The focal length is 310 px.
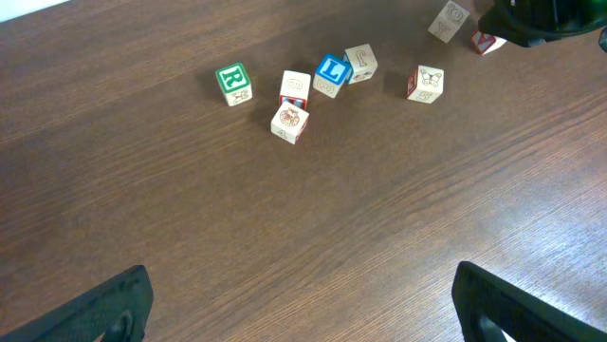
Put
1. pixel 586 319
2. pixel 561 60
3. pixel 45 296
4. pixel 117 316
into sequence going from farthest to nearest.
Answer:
pixel 561 60
pixel 586 319
pixel 45 296
pixel 117 316

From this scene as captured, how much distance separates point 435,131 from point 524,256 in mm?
170

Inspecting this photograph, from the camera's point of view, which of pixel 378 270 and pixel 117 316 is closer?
pixel 117 316

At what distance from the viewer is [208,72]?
1.187 ft

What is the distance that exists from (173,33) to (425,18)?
12.79 inches

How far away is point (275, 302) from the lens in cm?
30.6

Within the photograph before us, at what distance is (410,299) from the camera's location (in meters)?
0.32

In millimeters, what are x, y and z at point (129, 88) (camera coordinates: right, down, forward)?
(-199, -94, 348)

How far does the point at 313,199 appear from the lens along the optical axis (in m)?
0.34

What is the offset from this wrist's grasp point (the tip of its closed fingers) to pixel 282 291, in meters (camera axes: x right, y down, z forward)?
(-0.022, 0.086, 0.215)

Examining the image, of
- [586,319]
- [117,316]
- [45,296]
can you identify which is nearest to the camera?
[117,316]

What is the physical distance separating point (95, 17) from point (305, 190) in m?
0.33

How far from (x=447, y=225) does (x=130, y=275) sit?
0.33 metres

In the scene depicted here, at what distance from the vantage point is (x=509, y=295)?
0.07 m

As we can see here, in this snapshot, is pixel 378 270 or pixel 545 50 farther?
pixel 545 50

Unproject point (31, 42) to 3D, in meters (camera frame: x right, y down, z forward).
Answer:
(-0.313, -0.148, 0.351)

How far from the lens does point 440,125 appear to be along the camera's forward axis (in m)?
0.37

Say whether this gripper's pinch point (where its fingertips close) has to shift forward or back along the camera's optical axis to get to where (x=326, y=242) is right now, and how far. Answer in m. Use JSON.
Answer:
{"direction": "forward", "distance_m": 0.230}

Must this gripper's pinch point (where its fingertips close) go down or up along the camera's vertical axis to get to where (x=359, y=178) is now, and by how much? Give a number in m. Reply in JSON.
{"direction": "up", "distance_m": 0.026}

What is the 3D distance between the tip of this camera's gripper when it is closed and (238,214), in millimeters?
240

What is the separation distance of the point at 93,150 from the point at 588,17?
1.629 feet

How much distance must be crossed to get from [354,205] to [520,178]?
0.677 feet

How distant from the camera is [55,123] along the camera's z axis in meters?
0.33

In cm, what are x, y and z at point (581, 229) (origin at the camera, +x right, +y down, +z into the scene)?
(32.3, 6.7, 35.5)

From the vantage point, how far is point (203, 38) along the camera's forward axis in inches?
14.64

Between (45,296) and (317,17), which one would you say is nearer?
(45,296)

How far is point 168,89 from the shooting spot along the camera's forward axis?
0.35 m
